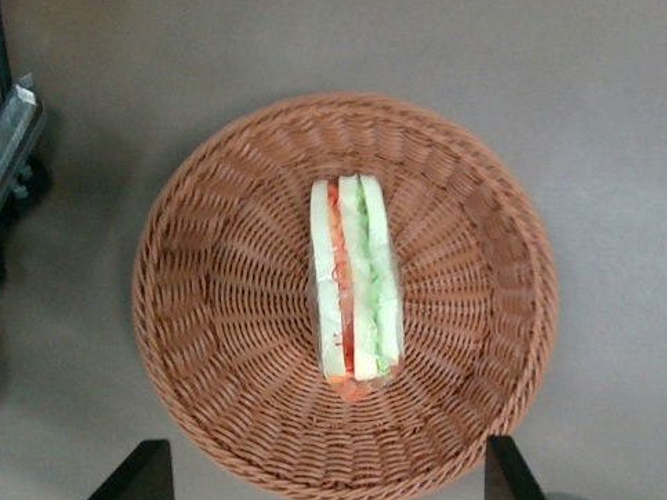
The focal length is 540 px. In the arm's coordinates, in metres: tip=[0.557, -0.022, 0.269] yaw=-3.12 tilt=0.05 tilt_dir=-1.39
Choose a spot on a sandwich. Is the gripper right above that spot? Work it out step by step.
Sandwich: pixel (354, 283)
Where the gripper would land: (382, 330)
Error right in the image: about -0.017 m
Error up in the image: about 0.023 m
Image right, in the arm's axes = (cos(yaw), sin(yaw)) = (cos(-3.12), sin(-3.12)) = (-1.000, -0.022)
Image up, in the arm's axes = (-sin(yaw), cos(yaw)) = (0.022, -1.000)
Move = error right * image right + error up * image up = -0.017 * (-1.000, -0.022) + 0.023 * (0.022, -1.000) = (0.018, -0.023) m
Target = tip + move = (0.557, -0.022) + (0.018, -0.023) = (0.575, -0.045) m
Length of the move = sqrt(0.018^2 + (-0.023)^2) = 0.029 m
Lined up (within 0.02 m)? 0.029 >= 0.02, so no
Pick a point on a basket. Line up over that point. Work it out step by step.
Basket: pixel (221, 305)
Where the gripper would land: (382, 330)
Error right in the image: about -0.127 m
Error up in the image: about -0.004 m
Image right, in the arm's axes = (cos(yaw), sin(yaw)) = (cos(-3.12), sin(-3.12)) = (-1.000, -0.022)
Image up, in the arm's axes = (-sin(yaw), cos(yaw)) = (0.022, -1.000)
Move = error right * image right + error up * image up = -0.127 * (-1.000, -0.022) + (-0.004) * (0.022, -1.000) = (0.127, 0.007) m
Target = tip + move = (0.557, -0.022) + (0.127, 0.007) = (0.684, -0.015) m
Length of the move = sqrt(0.127^2 + 0.007^2) = 0.127 m
Lined up before moving (within 0.02 m)? 0.127 >= 0.02, so no
